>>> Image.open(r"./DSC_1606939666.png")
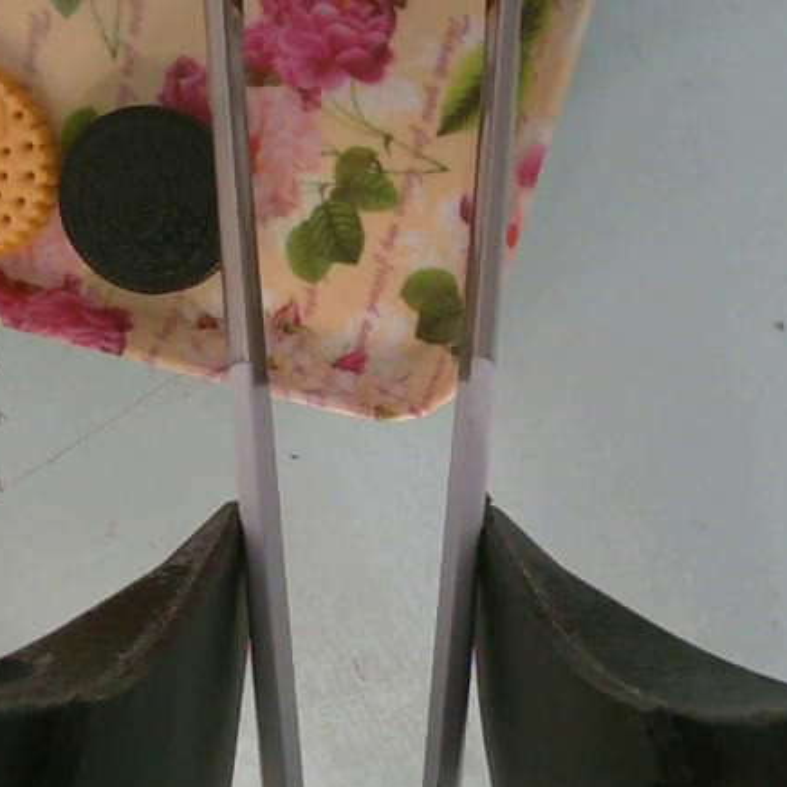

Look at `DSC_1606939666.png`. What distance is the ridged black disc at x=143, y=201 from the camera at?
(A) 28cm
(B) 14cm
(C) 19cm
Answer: (C) 19cm
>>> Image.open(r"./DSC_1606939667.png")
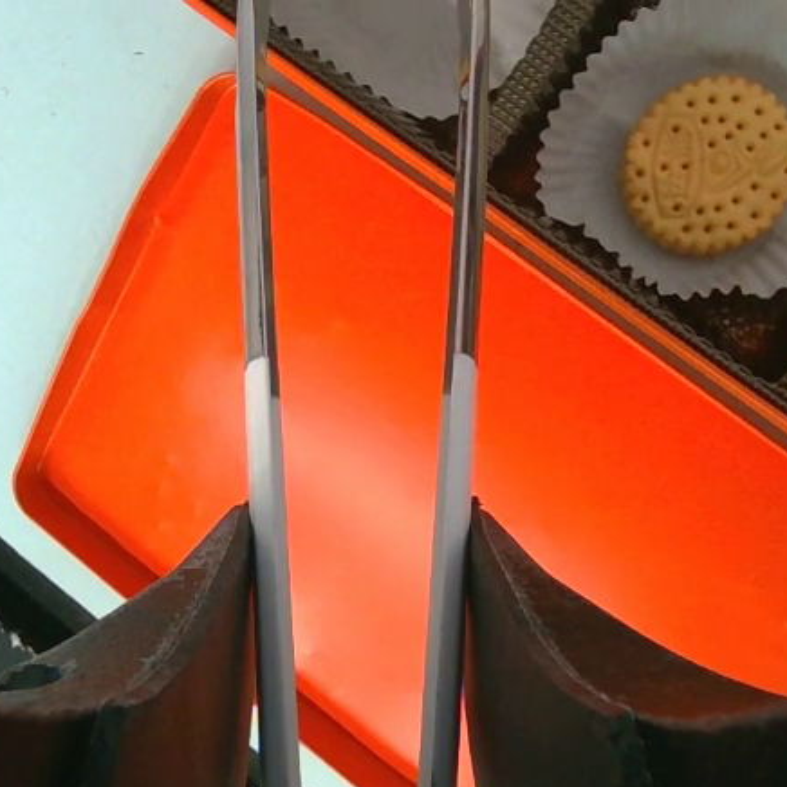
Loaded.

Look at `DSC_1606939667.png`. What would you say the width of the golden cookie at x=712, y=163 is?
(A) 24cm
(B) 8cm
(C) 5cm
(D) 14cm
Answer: (C) 5cm
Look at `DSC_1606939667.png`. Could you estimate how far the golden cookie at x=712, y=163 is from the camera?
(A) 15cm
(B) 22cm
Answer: (B) 22cm
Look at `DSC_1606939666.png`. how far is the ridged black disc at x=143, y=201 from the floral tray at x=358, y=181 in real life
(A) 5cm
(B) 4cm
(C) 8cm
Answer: (A) 5cm
